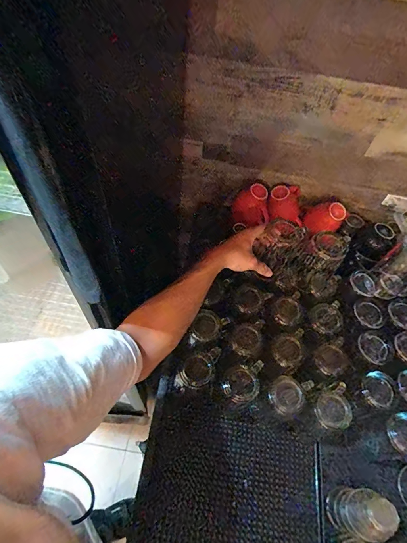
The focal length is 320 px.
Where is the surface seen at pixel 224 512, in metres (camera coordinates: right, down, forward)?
(0.034, 0.398, 0.522)

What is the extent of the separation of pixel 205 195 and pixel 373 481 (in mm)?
728

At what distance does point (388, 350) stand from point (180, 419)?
0.394 metres

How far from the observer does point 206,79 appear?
25.59 inches

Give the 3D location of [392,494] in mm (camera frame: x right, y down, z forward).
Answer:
(335, 396, 562)

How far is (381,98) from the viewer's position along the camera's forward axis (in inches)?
24.60

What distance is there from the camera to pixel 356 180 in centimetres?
80.0

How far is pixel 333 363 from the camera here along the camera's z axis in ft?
1.872

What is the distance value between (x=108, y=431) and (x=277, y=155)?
1246mm

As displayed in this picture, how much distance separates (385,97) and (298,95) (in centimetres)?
16.6

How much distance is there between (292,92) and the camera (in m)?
0.655

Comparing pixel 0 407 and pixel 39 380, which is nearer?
pixel 0 407

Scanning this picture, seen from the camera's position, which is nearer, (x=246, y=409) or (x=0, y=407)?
(x=0, y=407)

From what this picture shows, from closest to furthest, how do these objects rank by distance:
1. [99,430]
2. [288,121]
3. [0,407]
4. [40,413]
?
[0,407], [40,413], [288,121], [99,430]

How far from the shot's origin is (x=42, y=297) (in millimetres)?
630

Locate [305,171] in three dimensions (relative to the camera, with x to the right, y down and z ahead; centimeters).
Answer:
(25.7, -25.3, 79.7)

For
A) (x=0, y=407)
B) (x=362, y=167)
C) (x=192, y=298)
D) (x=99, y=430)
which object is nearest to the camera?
(x=0, y=407)

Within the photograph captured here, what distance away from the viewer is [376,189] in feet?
2.664

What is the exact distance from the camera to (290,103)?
0.671m

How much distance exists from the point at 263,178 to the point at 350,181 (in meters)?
0.220

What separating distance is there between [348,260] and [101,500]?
1243mm

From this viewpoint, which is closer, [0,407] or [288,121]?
[0,407]

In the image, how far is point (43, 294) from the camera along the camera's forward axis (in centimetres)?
62.9
